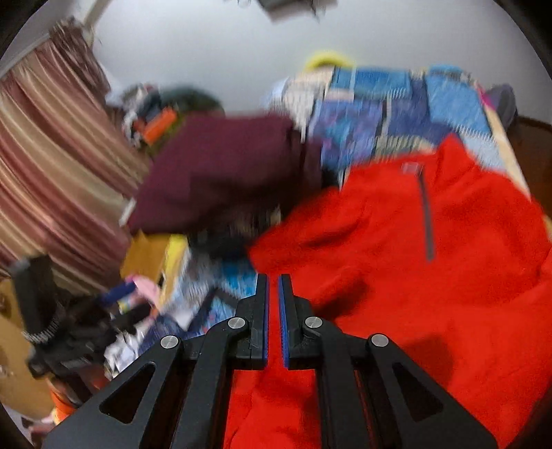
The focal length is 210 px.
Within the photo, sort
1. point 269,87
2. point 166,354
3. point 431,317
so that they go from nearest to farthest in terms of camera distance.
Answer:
point 166,354, point 431,317, point 269,87

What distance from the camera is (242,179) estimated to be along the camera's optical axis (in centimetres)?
23.2

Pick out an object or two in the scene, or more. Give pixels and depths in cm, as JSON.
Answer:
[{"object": "red jacket", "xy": [431, 294], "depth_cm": 17.3}]

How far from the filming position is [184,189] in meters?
0.254

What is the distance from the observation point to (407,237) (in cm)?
22.9

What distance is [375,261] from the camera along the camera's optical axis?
0.243 meters

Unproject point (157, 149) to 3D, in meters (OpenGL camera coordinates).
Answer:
(-0.827, 0.588, -1.344)

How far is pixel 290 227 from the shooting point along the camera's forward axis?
0.287 metres

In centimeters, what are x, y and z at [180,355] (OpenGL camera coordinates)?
(-3.2, -4.6, -6.2)

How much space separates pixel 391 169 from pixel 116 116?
6.748ft

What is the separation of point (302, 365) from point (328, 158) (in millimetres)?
437

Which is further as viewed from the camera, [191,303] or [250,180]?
[191,303]

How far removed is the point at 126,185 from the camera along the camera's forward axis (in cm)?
138.9

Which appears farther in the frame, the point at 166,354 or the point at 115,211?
the point at 115,211

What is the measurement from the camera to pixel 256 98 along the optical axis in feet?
4.364

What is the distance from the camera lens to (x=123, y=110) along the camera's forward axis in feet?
4.363

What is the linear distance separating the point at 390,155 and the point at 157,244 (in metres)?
0.743

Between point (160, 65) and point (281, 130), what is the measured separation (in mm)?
1686
